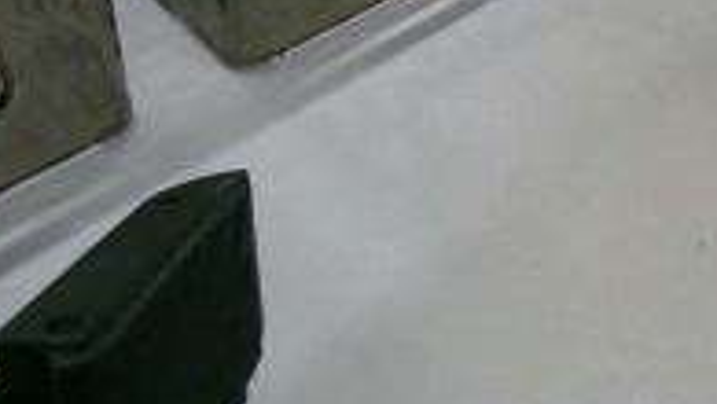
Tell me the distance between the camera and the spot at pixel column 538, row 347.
About 8.9 in.
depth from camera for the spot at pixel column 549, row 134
It's about 10.8 in away.
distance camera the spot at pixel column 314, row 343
It's roughly 8.8 in from the lens.
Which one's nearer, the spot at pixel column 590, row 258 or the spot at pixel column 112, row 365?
The spot at pixel column 112, row 365 is nearer.
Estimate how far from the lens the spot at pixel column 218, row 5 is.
The camera is 10.3 in from the spot at pixel column 218, row 5.
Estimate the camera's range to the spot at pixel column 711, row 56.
Its depth is about 12.0 in.
